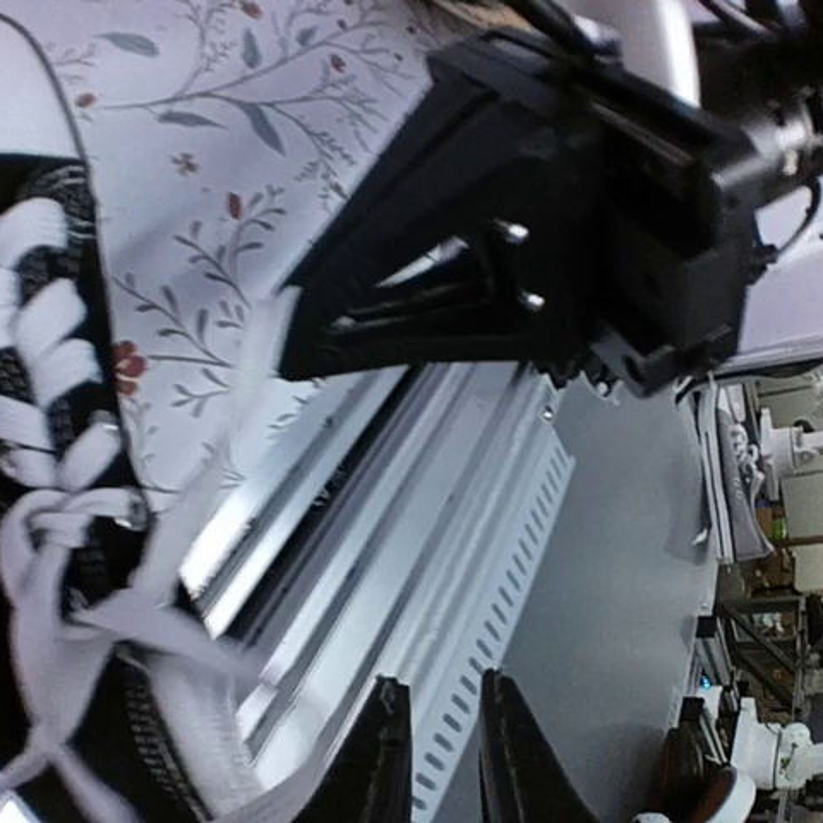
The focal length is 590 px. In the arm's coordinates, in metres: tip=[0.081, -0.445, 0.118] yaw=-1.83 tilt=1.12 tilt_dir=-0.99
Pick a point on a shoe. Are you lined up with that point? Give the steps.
Shoe: pixel (50, 624)
Where the gripper would land, going straight down: (159, 633)
Error right in the image ≈ -0.051 m
Error up in the image ≈ 0.008 m
Image right, in the arm's axes = (cos(yaw), sin(yaw)) = (cos(-1.83), sin(-1.83)) = (-0.256, -0.967)
Image up, in the arm's axes = (-sin(yaw), cos(yaw)) = (0.967, -0.256)
Move = error right × image right + error up × image up = -0.051 × (-0.256, -0.967) + 0.008 × (0.967, -0.256) = (0.021, 0.047) m
Goal = tip + move = (0.081, -0.445) + (0.021, 0.047) = (0.102, -0.398) m
Distance to move = √(0.021² + 0.047²) = 0.051 m
Lined up (within 0.02 m)? 0.051 ≥ 0.02, so no
